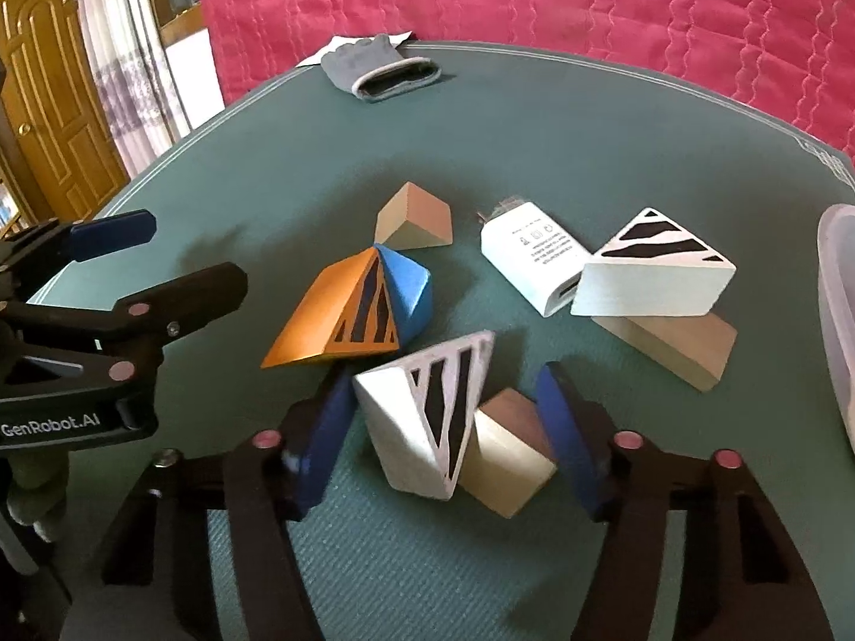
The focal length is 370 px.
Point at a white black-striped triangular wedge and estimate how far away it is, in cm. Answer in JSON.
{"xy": [427, 413], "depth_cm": 9.3}
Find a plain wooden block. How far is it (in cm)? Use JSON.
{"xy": [507, 454], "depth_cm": 9.8}
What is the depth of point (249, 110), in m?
0.351
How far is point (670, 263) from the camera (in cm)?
10.3
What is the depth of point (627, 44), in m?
0.342
